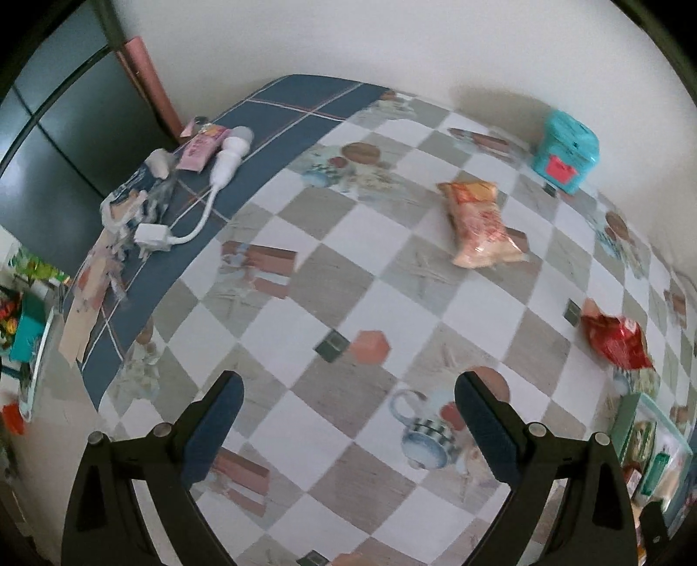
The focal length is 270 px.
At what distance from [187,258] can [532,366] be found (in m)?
0.38

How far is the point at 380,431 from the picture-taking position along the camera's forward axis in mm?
192

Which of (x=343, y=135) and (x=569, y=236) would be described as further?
(x=343, y=135)

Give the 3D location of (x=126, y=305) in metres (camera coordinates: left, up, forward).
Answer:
(0.287, -0.008, 0.260)

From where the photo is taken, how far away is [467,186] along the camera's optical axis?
0.23m

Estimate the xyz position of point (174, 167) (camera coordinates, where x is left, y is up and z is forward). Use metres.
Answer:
(0.273, 0.208, 0.319)

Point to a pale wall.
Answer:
(348, 39)

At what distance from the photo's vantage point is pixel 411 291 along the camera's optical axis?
23.1 cm

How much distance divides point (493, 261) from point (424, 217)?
8.6 cm

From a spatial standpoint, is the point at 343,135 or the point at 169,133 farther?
the point at 169,133

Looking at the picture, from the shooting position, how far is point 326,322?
0.23m

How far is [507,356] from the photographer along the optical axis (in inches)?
7.86

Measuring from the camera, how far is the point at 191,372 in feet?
0.73

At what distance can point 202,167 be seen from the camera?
0.32 m

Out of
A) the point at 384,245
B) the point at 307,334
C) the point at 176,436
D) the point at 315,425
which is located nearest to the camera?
the point at 176,436

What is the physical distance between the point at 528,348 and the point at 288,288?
0.753 feet

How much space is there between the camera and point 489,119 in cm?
31.2

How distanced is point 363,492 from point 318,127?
0.44m
